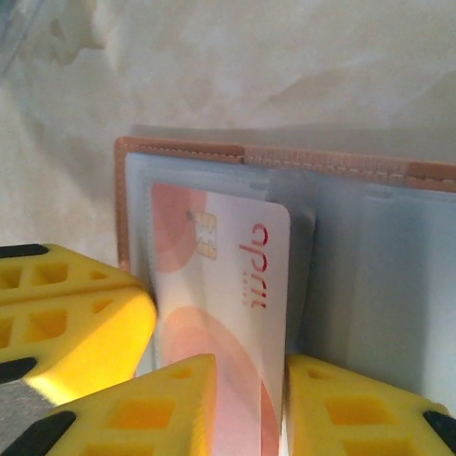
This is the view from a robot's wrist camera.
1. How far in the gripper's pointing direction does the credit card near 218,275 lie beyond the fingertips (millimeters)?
About 18 millimeters along the axis.
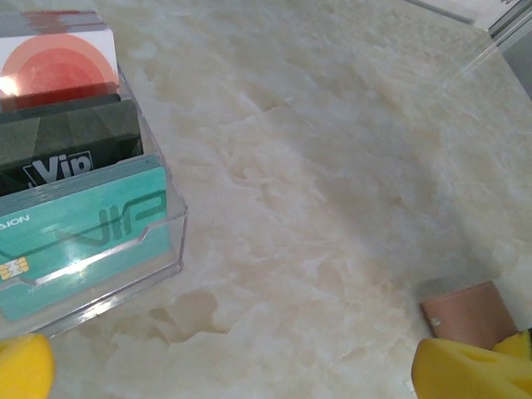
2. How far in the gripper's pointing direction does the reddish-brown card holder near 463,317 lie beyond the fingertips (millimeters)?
About 142 millimeters along the axis.
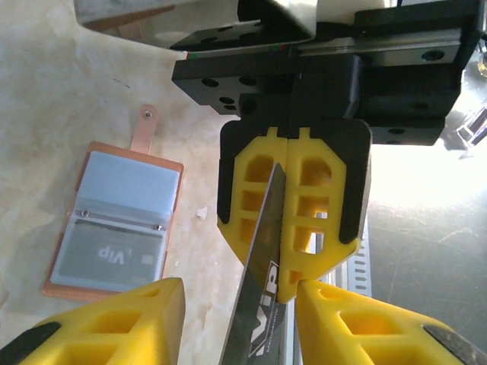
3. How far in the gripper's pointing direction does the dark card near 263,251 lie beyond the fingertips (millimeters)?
About 6 millimeters along the axis.
